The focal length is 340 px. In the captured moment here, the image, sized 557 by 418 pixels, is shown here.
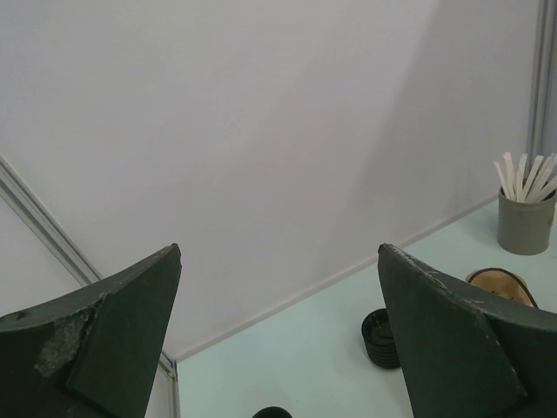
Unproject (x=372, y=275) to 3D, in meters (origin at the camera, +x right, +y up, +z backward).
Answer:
(0.243, -0.171, -0.910)

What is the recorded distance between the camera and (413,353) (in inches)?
4.29

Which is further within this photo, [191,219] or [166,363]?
[166,363]

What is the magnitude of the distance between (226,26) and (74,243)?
0.515 metres

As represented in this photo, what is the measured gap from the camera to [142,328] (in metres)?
0.108

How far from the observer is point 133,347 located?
0.102 m

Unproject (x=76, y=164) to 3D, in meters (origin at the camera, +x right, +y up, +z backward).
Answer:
(-0.379, 0.088, -0.622)

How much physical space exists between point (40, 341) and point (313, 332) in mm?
817

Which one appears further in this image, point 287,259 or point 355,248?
point 355,248

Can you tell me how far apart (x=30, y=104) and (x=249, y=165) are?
0.396m

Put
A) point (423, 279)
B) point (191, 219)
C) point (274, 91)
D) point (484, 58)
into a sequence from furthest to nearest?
point (484, 58), point (191, 219), point (274, 91), point (423, 279)

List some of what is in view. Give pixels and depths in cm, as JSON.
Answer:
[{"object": "handle", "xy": [512, 279], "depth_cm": 68.9}]

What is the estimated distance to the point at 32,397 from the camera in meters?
0.065

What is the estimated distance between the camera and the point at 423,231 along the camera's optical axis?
98.3 cm

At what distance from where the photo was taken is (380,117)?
0.785 metres

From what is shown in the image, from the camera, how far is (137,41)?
0.571 metres

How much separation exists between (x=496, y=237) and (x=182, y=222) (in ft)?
2.600

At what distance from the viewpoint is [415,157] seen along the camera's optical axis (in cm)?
86.6
